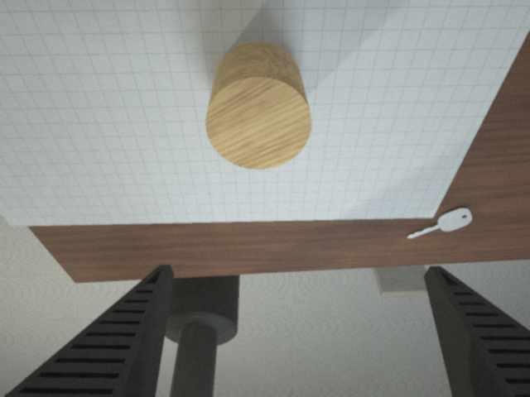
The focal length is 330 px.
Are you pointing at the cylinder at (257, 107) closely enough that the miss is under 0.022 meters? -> no
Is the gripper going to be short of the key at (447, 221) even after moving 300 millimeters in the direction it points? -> no
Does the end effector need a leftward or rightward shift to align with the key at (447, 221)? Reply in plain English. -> Aligning the TCP with the key at (447, 221) requires a shift to the right.
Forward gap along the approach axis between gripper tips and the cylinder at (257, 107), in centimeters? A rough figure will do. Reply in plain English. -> Looking down the gripper's axis, the fingertips are behind the cylinder at (257, 107) by 7 centimeters.
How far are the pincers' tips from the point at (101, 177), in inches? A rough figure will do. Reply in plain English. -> The gap from the gripper tips to the point at (101, 177) is around 7 inches.
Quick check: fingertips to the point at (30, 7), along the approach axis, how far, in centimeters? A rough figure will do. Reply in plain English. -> The fingertips would draw level with the point at (30, 7) after a forward move of 11 centimeters.
